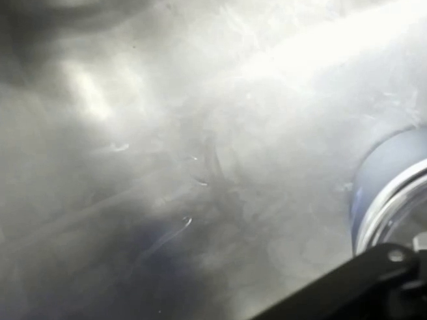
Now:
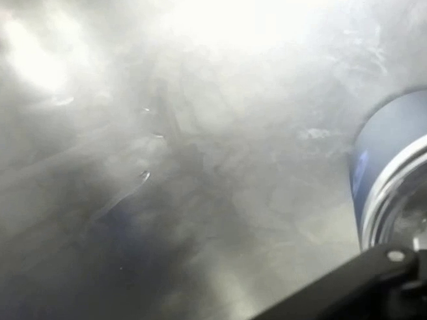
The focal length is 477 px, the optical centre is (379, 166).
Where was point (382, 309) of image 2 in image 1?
on the gripper
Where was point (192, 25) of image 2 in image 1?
[245, 83]
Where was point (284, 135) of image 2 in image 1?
[322, 187]
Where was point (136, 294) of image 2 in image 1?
out of view
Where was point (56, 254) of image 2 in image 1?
[105, 293]
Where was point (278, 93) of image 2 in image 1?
[319, 148]
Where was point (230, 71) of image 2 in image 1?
[275, 125]
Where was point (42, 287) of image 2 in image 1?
out of view
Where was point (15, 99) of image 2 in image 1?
[77, 145]
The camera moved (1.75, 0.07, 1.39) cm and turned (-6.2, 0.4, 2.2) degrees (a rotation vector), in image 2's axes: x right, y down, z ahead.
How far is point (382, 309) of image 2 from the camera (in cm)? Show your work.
Match in image 1: it moves with the camera, so can't triangulate
Depth ~ 11.8 cm
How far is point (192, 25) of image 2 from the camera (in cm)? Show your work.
Match in image 1: (245, 83)
Lens distortion: small
Without the rotation = (245, 83) rotated by (6.2, -0.4, -2.2) degrees = (234, 34)
Parallax in x = 234 - 192 = 42 px
Pixels from centre = 234 - 379 = -145 px
Depth = (focal length * move right - pixels from centre * move ahead) / parallax = (477 * 1.75 - (-145) * 1.39) / 42 = (834.75 - (-201.55)) / 42 = 1036.3 / 42 = 24.7 cm
